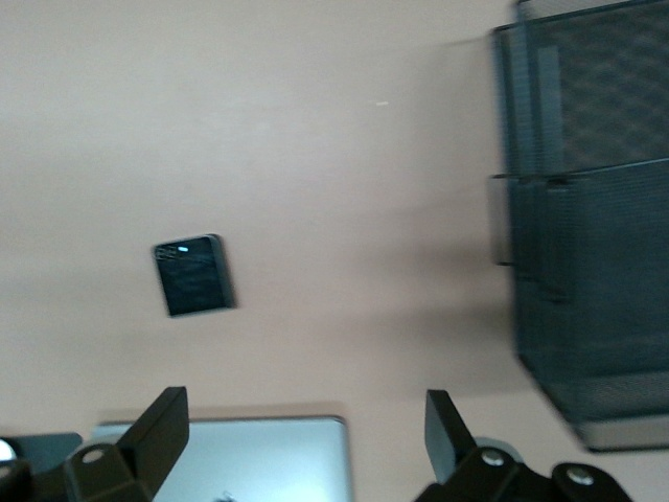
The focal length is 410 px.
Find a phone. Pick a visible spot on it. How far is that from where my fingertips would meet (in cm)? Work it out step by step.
Where the fingertips would meet: pixel (310, 400), depth ≈ 16.4 cm
Phone: pixel (193, 271), depth ≈ 43.9 cm
Forward = object depth − fingertip depth = 43.9 − 16.4 = 27.5 cm
Right of the fingertips ≈ -14.5 cm
Down from the fingertips ≈ -3.9 cm
Straight-line distance = √(forward² + right² + down²) = √(27.5² + (-14.5)² + (-3.9)²) = 31.3 cm
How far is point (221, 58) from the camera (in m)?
0.399
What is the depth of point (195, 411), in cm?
47.3
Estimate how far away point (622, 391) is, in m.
0.337
